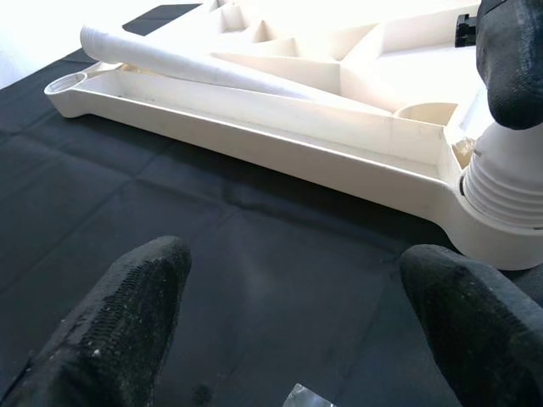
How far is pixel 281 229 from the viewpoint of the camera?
8.81 inches

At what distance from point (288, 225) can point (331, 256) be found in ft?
0.122

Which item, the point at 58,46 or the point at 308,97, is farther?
the point at 58,46

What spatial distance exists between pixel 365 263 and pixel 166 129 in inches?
8.88

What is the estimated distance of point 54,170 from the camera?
0.339 meters

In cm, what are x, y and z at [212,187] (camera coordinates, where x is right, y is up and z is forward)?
(-4.9, 1.3, 26.8)

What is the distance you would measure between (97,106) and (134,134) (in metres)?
0.074

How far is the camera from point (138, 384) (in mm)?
67

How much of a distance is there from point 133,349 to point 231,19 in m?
0.575

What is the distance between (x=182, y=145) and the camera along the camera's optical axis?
324 mm

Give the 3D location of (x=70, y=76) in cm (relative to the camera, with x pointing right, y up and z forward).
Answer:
(-26.6, 16.6, 44.5)

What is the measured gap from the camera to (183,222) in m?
0.246

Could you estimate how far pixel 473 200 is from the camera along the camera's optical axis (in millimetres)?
165

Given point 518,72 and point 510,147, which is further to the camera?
point 510,147

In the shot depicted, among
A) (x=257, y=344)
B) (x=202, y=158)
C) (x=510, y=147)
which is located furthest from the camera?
(x=202, y=158)

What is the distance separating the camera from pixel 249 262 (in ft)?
0.684

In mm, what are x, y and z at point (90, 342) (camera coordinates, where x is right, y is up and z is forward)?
(-31, -23, 57)

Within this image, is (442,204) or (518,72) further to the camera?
(442,204)

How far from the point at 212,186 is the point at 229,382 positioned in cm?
14.9

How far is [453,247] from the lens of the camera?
19.1 centimetres

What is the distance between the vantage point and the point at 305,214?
0.230m

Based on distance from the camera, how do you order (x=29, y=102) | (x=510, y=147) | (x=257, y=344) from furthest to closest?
1. (x=29, y=102)
2. (x=257, y=344)
3. (x=510, y=147)

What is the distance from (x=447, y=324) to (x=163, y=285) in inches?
2.56
